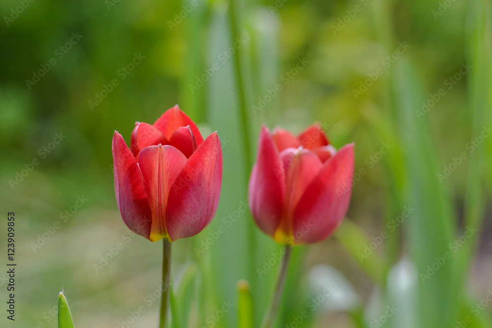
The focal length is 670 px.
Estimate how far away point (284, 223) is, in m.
0.335
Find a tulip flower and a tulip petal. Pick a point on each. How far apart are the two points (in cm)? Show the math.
Tulip flower: at (168, 177), depth ≈ 28.5 cm
Tulip petal: at (266, 185), depth ≈ 32.8 cm
Offset across the image ≈ 4.4 cm
Depth offset = 32.8 - 28.5 = 4.3 cm
Straight-line distance = √(offset across the image² + depth offset²) = √(4.4² + 4.3²) = 6.2 cm
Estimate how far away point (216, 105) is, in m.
0.488
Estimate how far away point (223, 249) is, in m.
0.480
